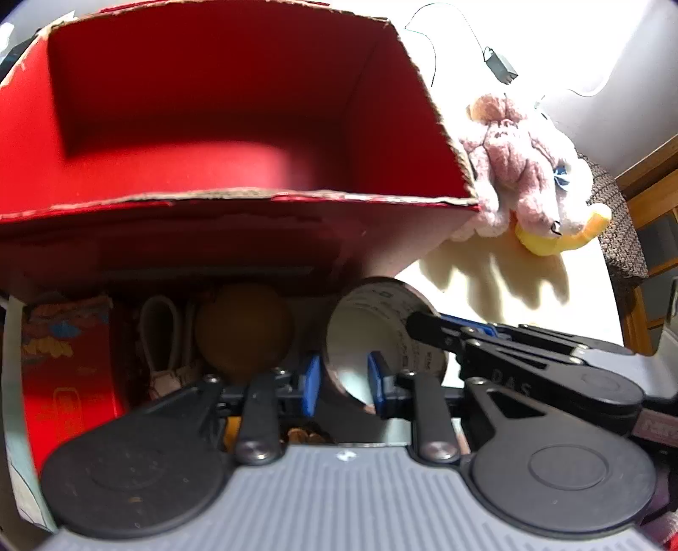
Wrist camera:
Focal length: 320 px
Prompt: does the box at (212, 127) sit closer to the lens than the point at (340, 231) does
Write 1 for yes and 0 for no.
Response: 0

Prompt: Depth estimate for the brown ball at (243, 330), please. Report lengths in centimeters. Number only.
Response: 15.8

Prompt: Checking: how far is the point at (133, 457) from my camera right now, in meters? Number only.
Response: 0.047

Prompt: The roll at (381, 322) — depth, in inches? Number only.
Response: 8.7

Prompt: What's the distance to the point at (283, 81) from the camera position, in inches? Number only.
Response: 9.3

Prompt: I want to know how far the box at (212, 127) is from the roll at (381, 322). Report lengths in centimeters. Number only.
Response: 22.9

